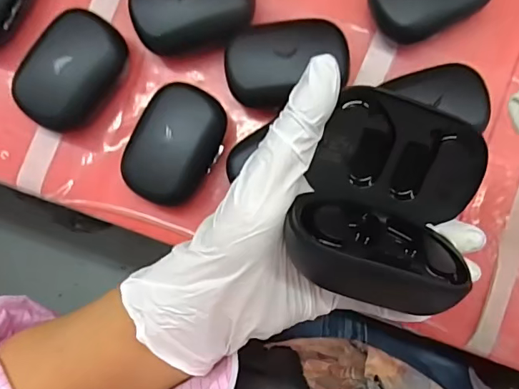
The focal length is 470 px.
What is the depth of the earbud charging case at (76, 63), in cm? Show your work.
Edges: (106, 21), (35, 123)
True size: about 8.9 cm
Apparent size = sqrt((106 - 35)^2 + (123 - 21)^2) = 124 px
Depth = focal length * true size / apparent size = 470 * 8.9 / 124 = 33.7 cm
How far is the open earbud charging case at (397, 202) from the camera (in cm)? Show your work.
Edges: (428, 106), (357, 302)
True size: about 9.5 cm
Apparent size = sqrt((428 - 357)^2 + (302 - 106)^2) = 208 px
Depth = focal length * true size / apparent size = 470 * 9.5 / 208 = 21.5 cm
